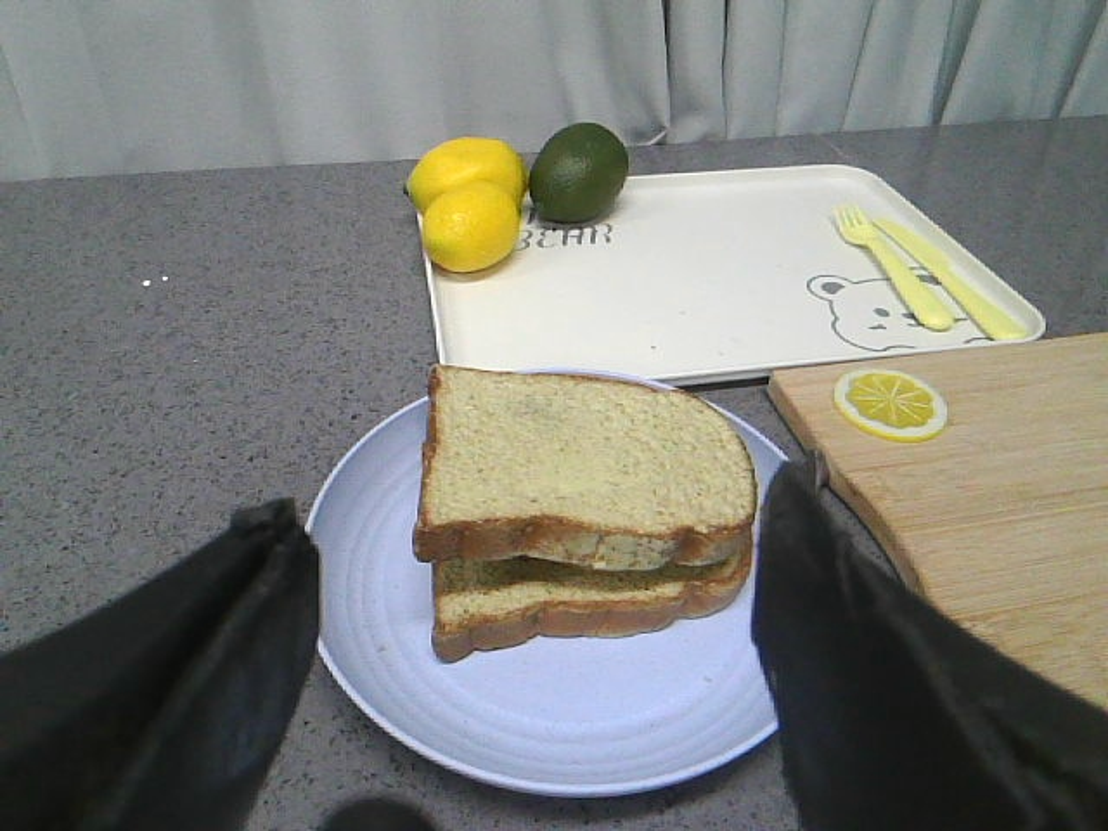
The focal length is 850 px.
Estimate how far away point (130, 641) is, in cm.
7.4
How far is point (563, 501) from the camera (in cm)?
32.9
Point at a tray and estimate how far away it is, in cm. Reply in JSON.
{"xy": [717, 276], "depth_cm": 58.7}
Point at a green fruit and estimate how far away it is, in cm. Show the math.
Pixel: (579, 172)
Edges: (579, 123), (579, 222)
Size in pixels = 222 − 123 = 99 px
Physical size ≈ 7.2 cm
Distance = focal length × physical size / size in pixels = 850 × 7.2 / 99 = 61.8 cm
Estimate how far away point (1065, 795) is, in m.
0.06
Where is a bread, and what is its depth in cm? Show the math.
Pixel: (591, 471)
Edges: (422, 462), (754, 484)
Size in pixels = √((754 − 422)² + (484 − 462)²) = 333 px
Physical size ≈ 13.8 cm
Distance = focal length × physical size / size in pixels = 850 × 13.8 / 333 = 35.2 cm
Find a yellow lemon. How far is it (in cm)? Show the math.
Pixel: (471, 225)
Edges: (422, 241), (517, 213)
Size in pixels = √((517 − 422)² + (241 − 213)²) = 99 px
Physical size ≈ 6.7 cm
Distance = focal length × physical size / size in pixels = 850 × 6.7 / 99 = 57.5 cm
